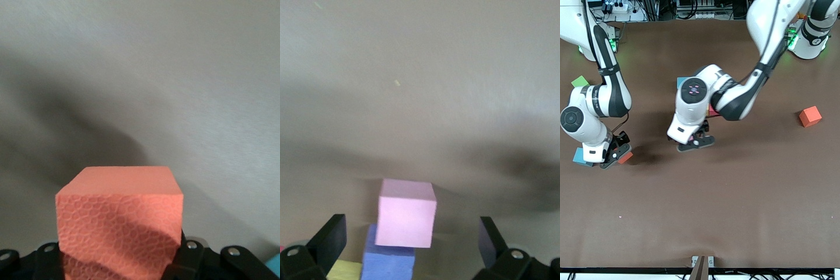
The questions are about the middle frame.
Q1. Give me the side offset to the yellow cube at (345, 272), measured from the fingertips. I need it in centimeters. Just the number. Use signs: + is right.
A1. -10.2

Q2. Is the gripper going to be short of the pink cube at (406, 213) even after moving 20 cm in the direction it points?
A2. nope

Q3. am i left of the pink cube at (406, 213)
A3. nope

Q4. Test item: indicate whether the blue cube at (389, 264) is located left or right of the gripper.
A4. left

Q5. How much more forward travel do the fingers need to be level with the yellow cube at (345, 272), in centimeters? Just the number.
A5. 13.1

